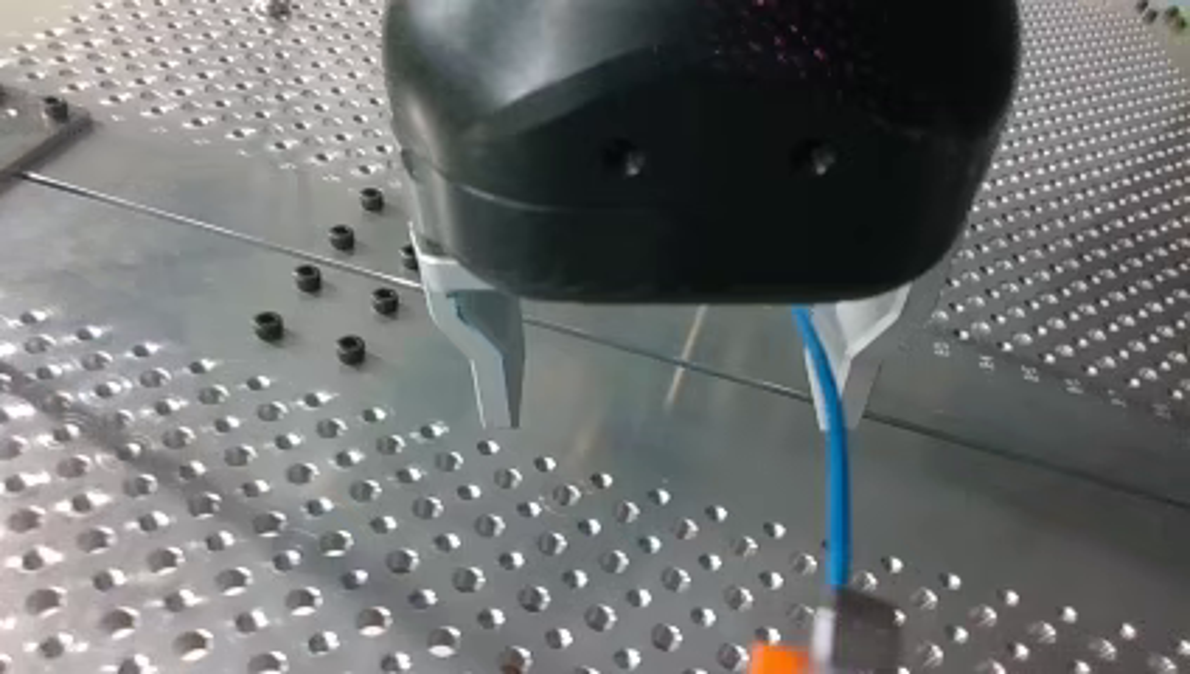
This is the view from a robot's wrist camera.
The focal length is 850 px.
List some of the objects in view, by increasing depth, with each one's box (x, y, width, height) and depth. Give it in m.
black screw: [337, 334, 31, 31], 0.300 m
black screw: [253, 312, 30, 31], 0.301 m
black screw: [373, 286, 26, 31], 0.323 m
black screw: [295, 264, 28, 28], 0.323 m
black screw: [328, 225, 28, 28], 0.345 m
black screw: [42, 95, 28, 29], 0.364 m
black screw: [359, 188, 26, 25], 0.367 m

